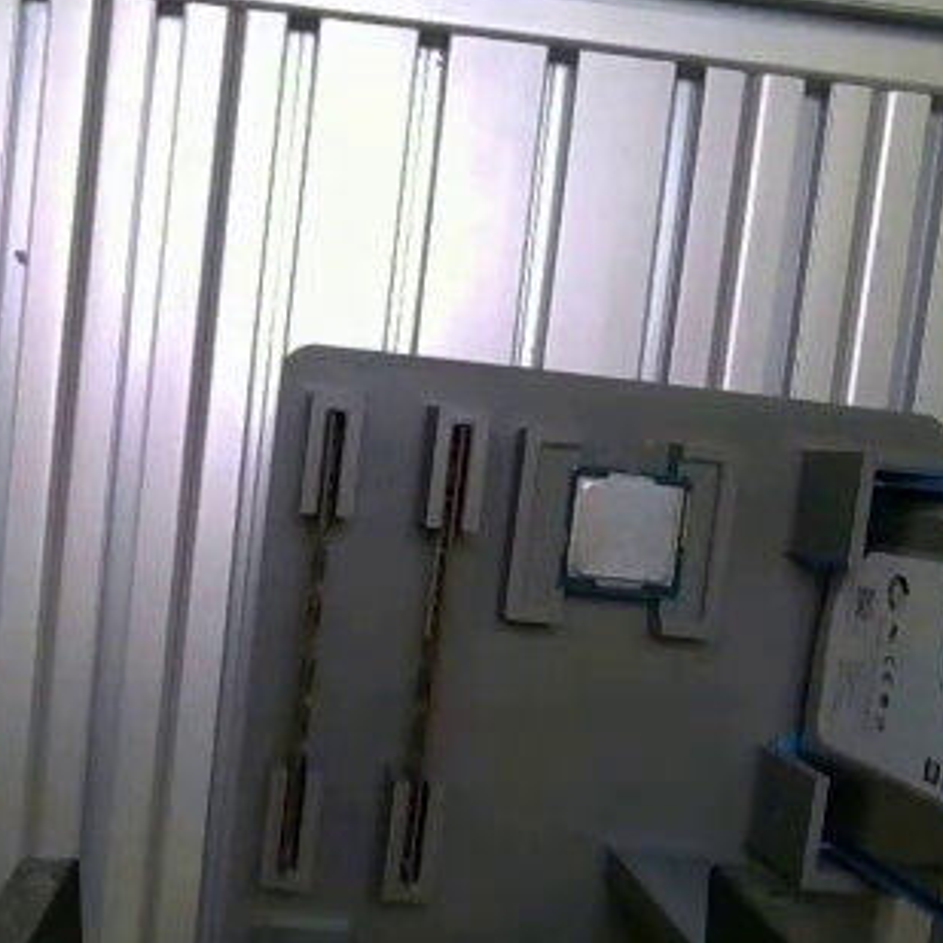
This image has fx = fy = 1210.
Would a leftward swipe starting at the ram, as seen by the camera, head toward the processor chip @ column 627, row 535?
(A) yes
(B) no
B
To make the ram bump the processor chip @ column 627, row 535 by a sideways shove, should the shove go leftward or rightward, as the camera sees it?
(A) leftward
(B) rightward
B
